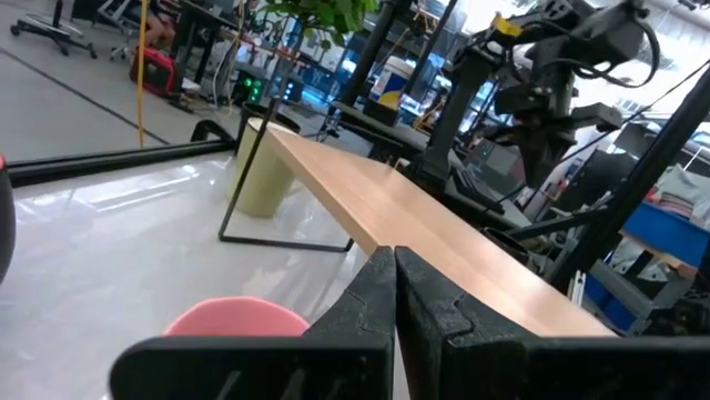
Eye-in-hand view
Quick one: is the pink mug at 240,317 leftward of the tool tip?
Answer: yes
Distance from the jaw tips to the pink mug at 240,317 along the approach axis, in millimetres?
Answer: 79
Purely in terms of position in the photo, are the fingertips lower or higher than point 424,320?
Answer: higher
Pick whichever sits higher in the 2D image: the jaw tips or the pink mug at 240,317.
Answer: the jaw tips
